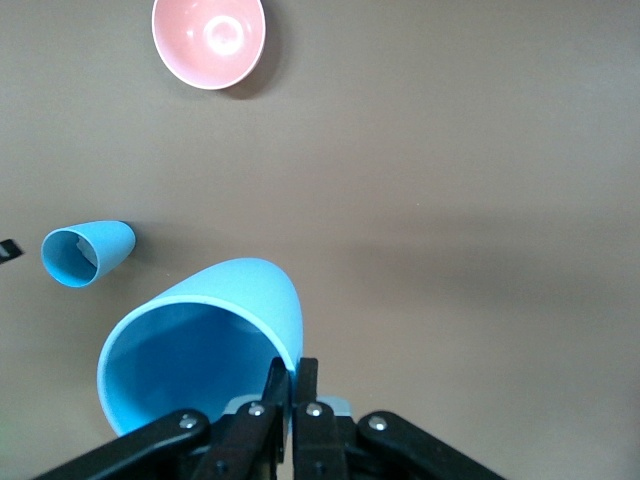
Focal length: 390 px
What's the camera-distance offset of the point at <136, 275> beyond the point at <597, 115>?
The depth of the point at <136, 275> exceeds that of the point at <597, 115> by 12.0 cm.
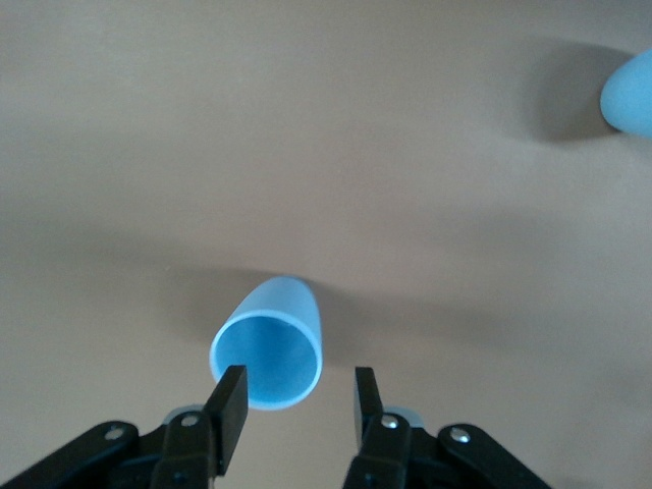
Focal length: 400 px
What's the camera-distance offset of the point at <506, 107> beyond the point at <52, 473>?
The depth of the point at <506, 107> exceeds that of the point at <52, 473> by 23.0 cm.
